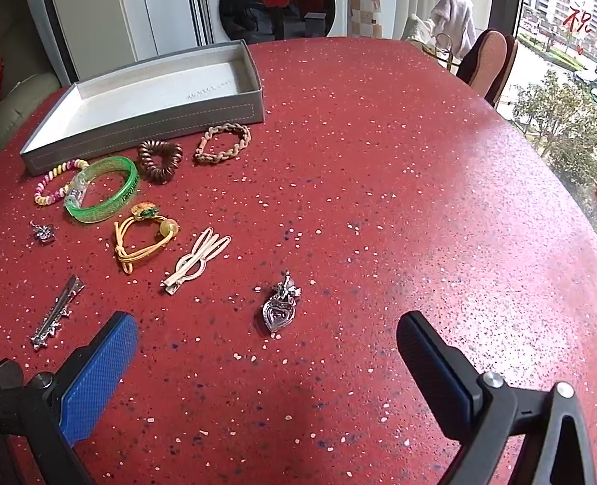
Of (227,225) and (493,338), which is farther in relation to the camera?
(227,225)

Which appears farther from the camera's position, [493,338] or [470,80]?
[470,80]

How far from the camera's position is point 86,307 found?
17.0cm

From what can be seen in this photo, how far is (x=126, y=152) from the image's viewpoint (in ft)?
0.898

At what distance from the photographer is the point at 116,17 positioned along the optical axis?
68.6 centimetres

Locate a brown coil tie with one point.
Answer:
[158,160]

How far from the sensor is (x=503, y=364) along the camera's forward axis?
0.150 m

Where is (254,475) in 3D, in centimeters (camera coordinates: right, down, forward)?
(-1.8, 11.7, 12.0)

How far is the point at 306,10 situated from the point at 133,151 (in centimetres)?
118.4

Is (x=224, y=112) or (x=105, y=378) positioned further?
(x=224, y=112)

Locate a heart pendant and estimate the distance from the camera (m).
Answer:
[280,311], 0.171 m

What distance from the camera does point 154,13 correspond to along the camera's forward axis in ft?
3.062

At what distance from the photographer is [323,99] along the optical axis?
1.074 feet

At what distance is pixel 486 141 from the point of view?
28.6 cm

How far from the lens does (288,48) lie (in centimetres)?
45.2

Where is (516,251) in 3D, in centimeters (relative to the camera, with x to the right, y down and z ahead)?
(17.5, 1.0, 19.9)

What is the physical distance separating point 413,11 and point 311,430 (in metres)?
1.359

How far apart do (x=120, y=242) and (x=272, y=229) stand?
0.112 meters

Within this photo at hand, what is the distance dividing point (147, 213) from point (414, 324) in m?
0.193
